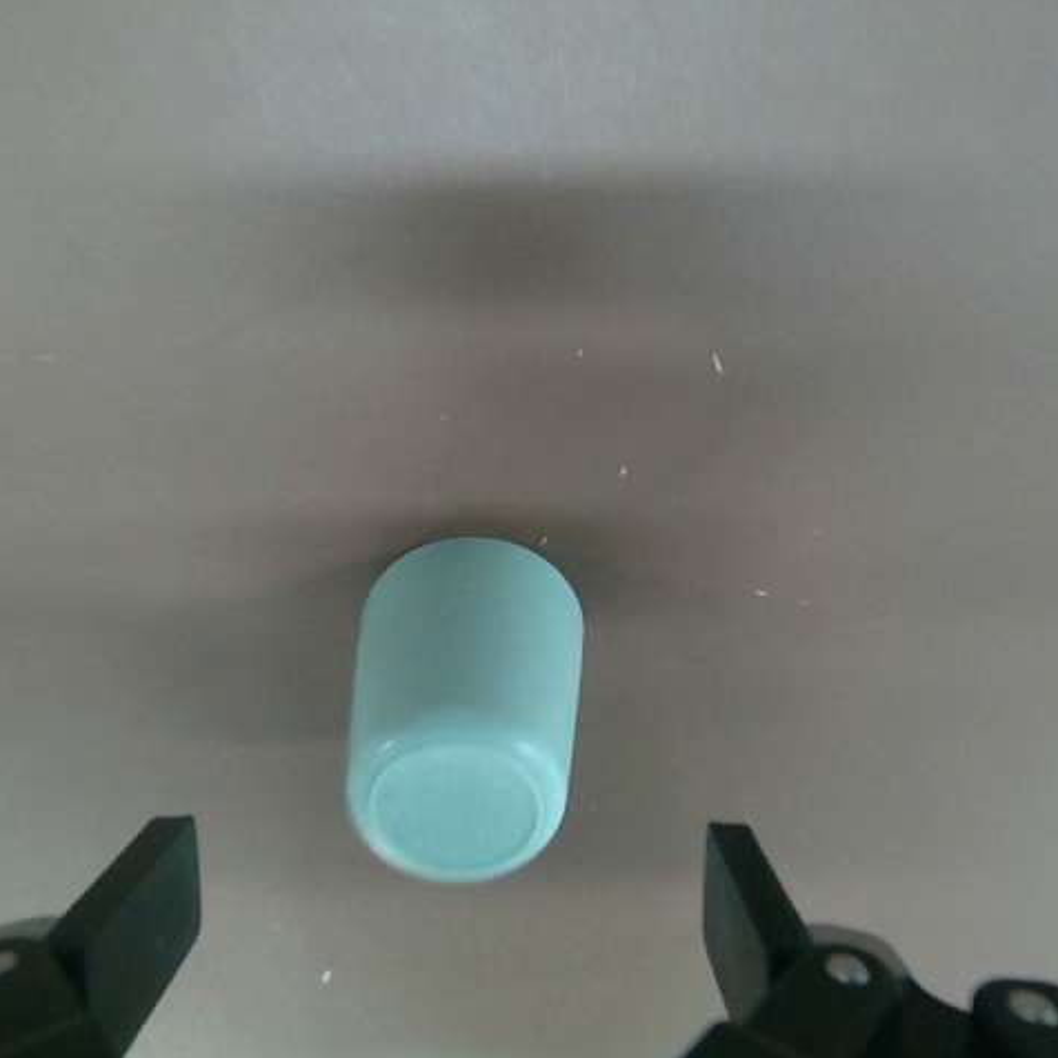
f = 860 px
Query: Tell me if the mint cup at (474, 625) would slide into a 1 inch opening without touching the sides.
Result: no
Query: What's your best estimate of how long the mint cup at (474, 625) is? Spell it out.
Result: four inches
Query: The mint cup at (474, 625) is how far from the camera? Spell it out.
Result: ten inches
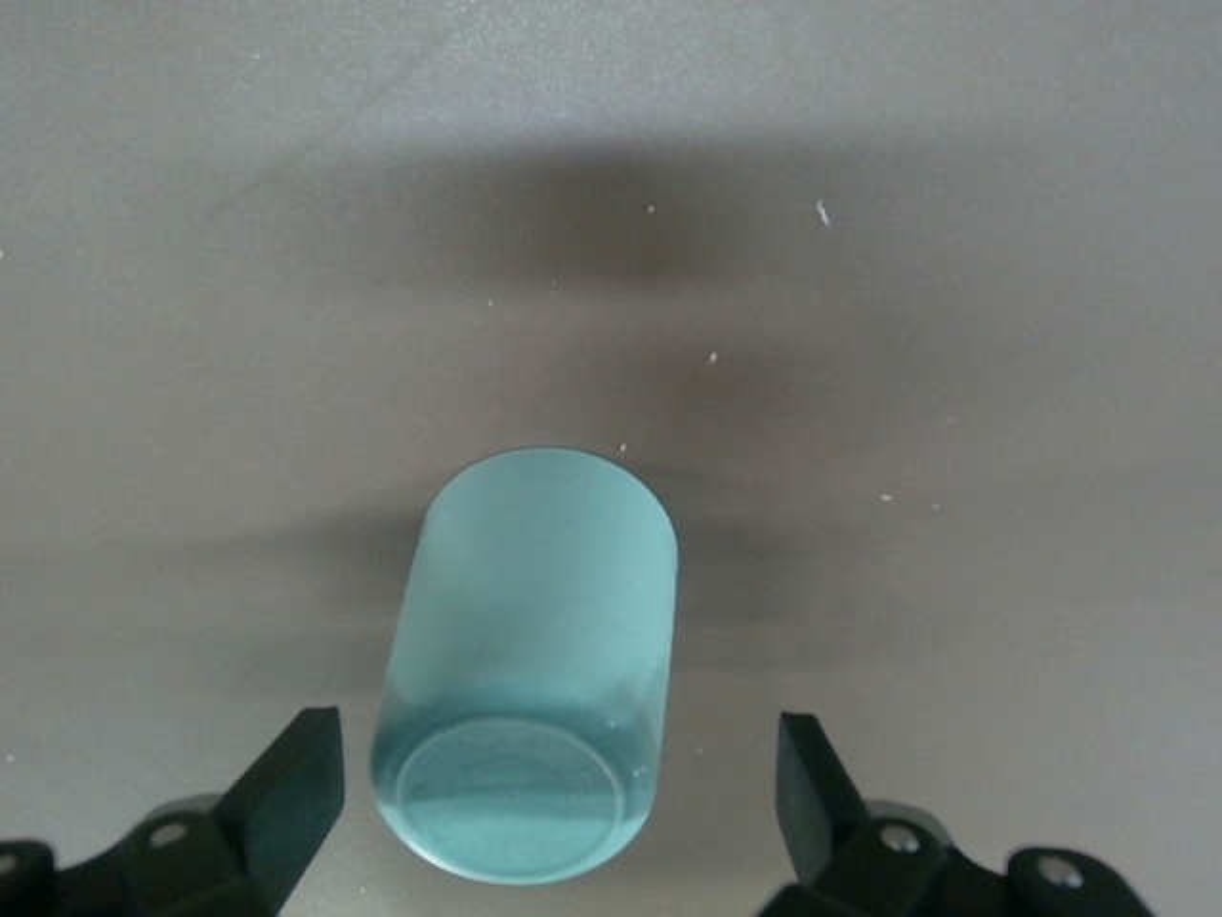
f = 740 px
Query: Tell me if the blue cup at (524, 702) would slide into a 5.2 inches opening without touching the sides.
Result: yes
Query: What's your best estimate of how long the blue cup at (524, 702) is? Spell it out.
Result: four inches
Query: The blue cup at (524, 702) is how far from the camera? Spell it out.
Result: five inches
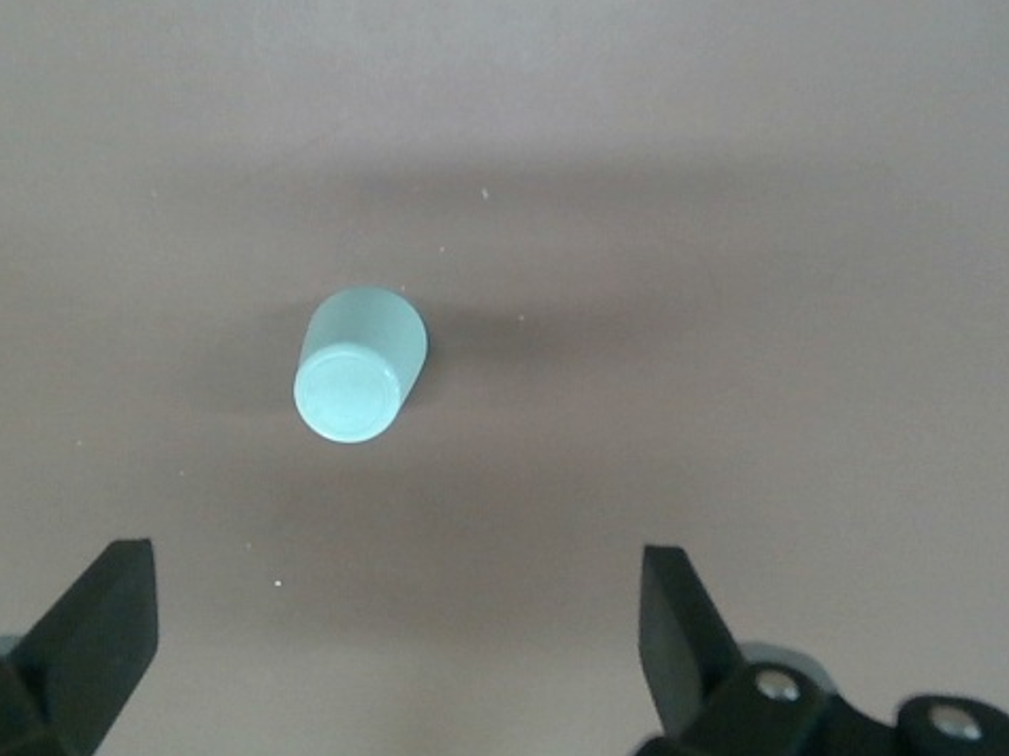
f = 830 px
Query: Tell me if the light blue cup at (362, 356) would slide into a 1 inch opening without touching the sides.
Result: no
Query: The light blue cup at (362, 356) is how far from the camera? Spell it out.
Result: seventeen inches
